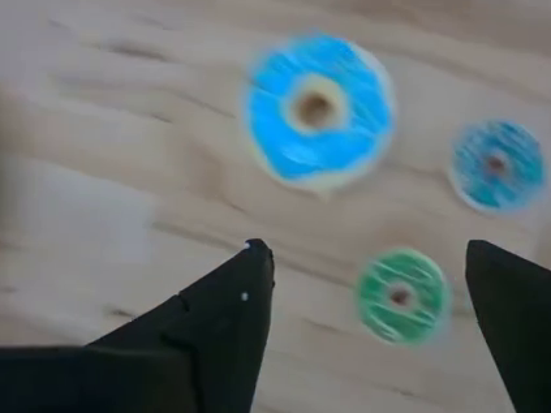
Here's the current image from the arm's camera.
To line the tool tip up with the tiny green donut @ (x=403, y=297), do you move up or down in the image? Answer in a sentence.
To point right at the tiny green donut @ (x=403, y=297), the image-frame shift for the gripper is down.
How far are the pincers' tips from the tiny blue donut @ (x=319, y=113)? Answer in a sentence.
The tiny blue donut @ (x=319, y=113) lies roughly 12.8 cm from the fingertips.
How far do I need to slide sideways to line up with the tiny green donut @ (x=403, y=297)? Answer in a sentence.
The horizontal offset in the image from the tool tip to the tiny green donut @ (x=403, y=297) is 2.7 cm right.
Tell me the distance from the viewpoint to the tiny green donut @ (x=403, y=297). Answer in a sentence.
In this image, the depth of the tiny green donut @ (x=403, y=297) is roughly 21.6 cm.
